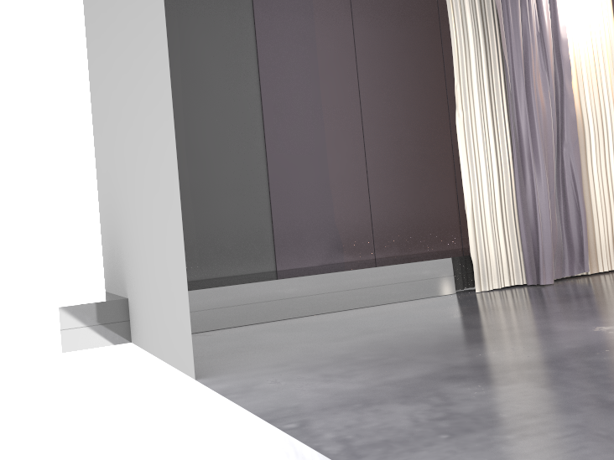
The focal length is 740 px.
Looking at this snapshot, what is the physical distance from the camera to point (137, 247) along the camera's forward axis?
185 inches

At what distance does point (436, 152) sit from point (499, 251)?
1536 mm

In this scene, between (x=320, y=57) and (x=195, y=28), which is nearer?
(x=195, y=28)

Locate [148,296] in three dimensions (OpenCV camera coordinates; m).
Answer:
(-0.94, 0.39, 4.47)

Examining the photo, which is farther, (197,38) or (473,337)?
(197,38)

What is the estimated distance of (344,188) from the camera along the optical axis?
6910 millimetres

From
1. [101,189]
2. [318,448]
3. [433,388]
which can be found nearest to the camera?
[318,448]

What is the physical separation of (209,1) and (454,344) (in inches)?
158

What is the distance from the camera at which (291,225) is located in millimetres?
6686

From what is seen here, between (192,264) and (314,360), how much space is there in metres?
2.75

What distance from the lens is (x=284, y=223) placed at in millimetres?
6661

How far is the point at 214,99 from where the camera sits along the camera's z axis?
6455mm

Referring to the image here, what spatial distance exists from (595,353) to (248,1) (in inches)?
180

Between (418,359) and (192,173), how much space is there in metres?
3.37

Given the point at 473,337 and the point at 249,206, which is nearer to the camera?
the point at 473,337

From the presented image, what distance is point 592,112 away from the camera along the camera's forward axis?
6666 millimetres

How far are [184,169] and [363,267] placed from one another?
1748 millimetres

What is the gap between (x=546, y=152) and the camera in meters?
6.21

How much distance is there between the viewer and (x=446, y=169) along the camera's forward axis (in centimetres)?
737

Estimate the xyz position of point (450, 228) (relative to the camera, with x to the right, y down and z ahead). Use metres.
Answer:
(1.43, -0.02, 7.37)

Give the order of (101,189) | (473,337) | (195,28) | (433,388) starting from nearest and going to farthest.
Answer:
(433,388) < (473,337) < (101,189) < (195,28)

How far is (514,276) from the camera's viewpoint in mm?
6237

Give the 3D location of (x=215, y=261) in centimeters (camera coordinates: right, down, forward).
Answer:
(-79, 27, 642)
